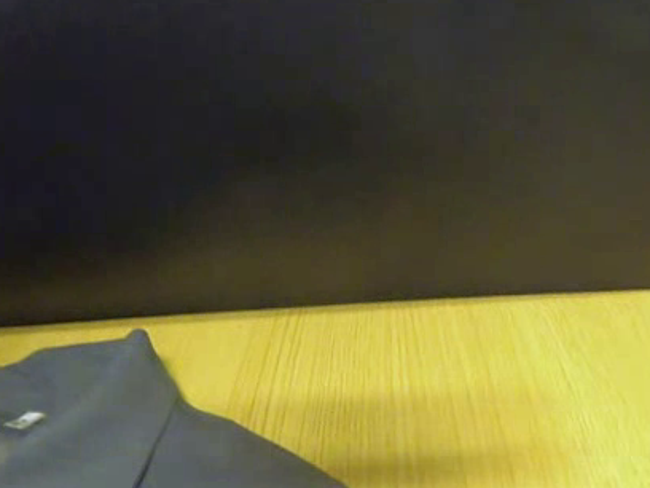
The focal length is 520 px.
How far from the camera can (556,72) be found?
19.1 cm

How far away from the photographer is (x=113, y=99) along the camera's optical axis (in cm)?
20.0

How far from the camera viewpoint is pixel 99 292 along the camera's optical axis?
0.915 feet

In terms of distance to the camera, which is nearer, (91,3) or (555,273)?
(91,3)

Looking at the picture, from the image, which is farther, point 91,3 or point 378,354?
point 378,354

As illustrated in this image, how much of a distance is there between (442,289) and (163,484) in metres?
0.185

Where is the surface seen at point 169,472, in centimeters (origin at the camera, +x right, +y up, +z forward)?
(-6.3, -9.8, 17.4)

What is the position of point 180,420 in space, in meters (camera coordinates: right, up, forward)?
(-0.064, -0.084, 0.203)

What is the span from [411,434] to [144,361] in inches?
5.37

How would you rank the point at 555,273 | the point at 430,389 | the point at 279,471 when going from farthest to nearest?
the point at 555,273, the point at 430,389, the point at 279,471

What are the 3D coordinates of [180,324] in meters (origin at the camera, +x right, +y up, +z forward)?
(-0.084, -0.050, 0.285)

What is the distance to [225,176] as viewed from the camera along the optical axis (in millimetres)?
231

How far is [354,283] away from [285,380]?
0.239 ft

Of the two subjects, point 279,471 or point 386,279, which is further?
point 386,279

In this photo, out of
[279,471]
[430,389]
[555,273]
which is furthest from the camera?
[555,273]

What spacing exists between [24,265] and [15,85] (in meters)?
0.125

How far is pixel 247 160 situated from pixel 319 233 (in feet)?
0.184

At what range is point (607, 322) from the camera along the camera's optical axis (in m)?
0.244

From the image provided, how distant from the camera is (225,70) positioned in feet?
0.649

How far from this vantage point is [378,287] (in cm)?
27.9

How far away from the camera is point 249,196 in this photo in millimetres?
239

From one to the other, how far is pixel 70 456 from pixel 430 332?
189 mm

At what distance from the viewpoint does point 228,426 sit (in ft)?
0.649
